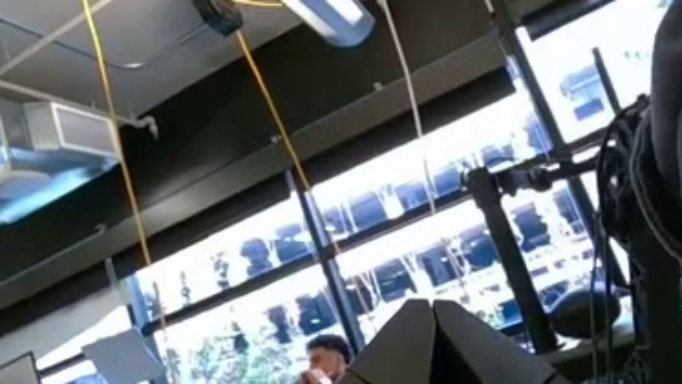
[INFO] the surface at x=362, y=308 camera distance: 3.406 m.
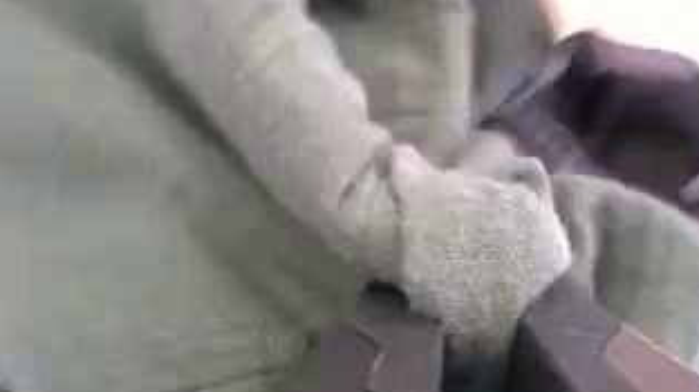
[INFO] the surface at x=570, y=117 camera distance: 0.340 m.
